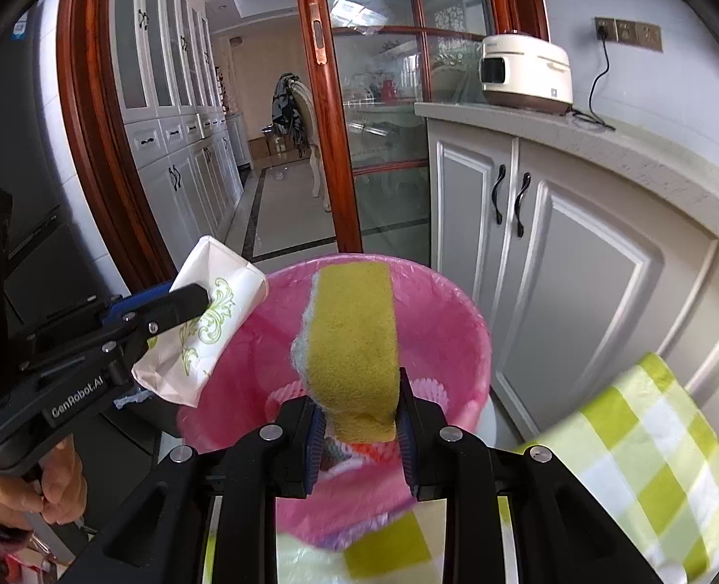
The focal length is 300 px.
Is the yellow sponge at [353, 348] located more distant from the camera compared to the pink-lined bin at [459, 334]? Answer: No
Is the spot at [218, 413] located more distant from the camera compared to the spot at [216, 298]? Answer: Yes
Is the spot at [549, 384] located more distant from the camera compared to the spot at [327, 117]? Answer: No
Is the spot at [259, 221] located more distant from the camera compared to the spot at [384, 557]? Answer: Yes
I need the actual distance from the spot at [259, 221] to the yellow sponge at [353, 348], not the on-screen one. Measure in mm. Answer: 2396 mm
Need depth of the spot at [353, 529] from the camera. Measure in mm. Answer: 146 mm
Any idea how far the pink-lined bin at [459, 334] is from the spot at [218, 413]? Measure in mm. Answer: 203 mm
